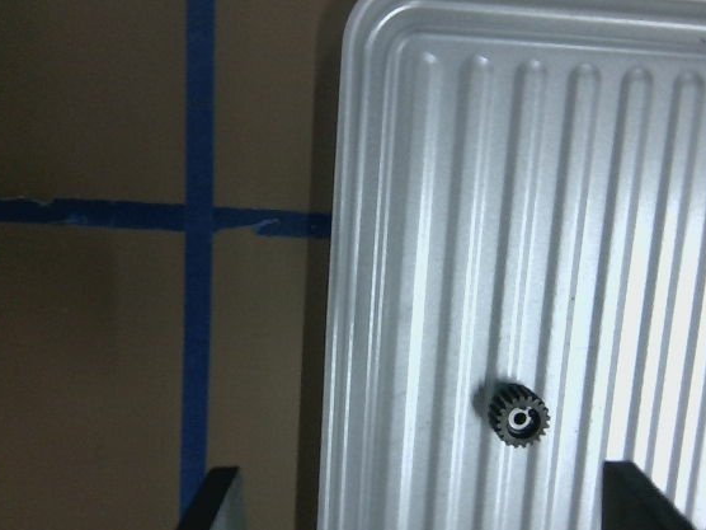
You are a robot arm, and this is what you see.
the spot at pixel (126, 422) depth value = 0.230 m
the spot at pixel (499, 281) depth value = 0.225 m
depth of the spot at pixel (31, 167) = 0.215 m
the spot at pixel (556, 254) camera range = 0.225 m
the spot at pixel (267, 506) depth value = 0.237 m
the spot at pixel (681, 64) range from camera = 0.215 m
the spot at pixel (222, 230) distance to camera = 0.221 m
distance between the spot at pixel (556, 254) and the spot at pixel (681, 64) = 0.084 m
